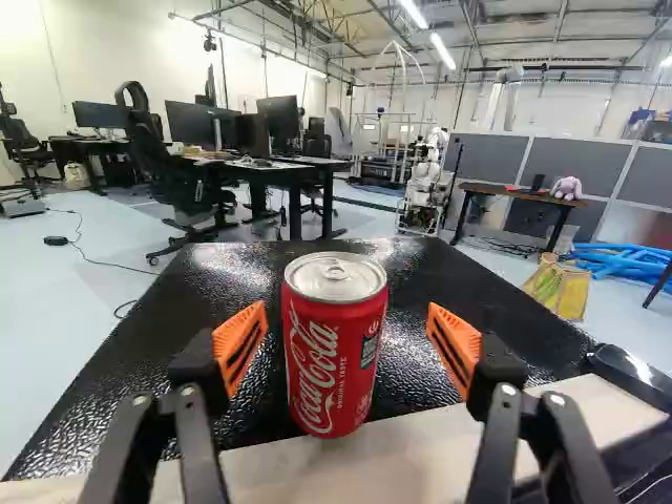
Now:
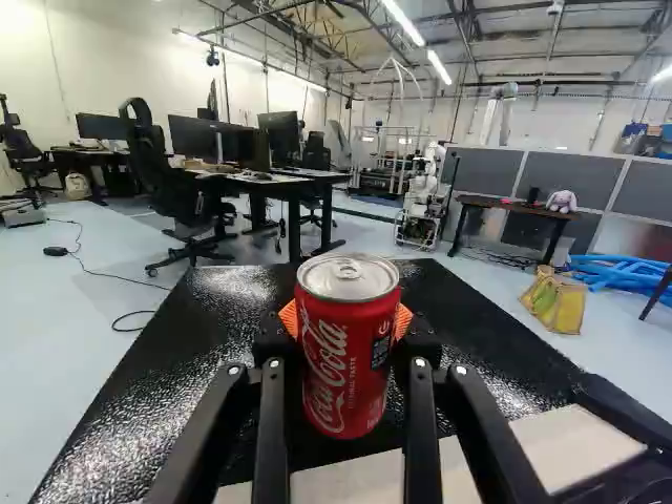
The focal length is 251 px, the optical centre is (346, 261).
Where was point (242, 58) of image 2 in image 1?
[239, 42]
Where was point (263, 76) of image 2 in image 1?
[261, 61]
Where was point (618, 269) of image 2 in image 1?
[623, 257]
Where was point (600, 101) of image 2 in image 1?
[607, 86]
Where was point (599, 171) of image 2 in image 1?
[604, 157]
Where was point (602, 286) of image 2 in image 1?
[605, 274]
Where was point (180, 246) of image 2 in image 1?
[180, 235]
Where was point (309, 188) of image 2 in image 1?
[309, 176]
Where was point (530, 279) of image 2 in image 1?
[533, 267]
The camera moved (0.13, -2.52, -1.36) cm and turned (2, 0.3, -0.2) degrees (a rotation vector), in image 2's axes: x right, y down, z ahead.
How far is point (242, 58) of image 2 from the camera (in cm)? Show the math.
Same point in image 1: (239, 42)
Lens distortion: small
Corrected for the turn = (239, 42) rotated by (-2, -0.3, 0.2) degrees = (241, 56)
Disparity in y = 56 - 58 = -2 px, too small to triangulate
Estimated depth ≈ 550.6 cm
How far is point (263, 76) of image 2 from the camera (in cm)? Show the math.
Same point in image 1: (261, 61)
Lens distortion: small
Corrected for the turn = (261, 61) rotated by (-2, -0.3, 0.2) degrees = (262, 74)
Disparity in y = 74 - 76 = -2 px, too small to triangulate
Estimated depth ≈ 596.1 cm
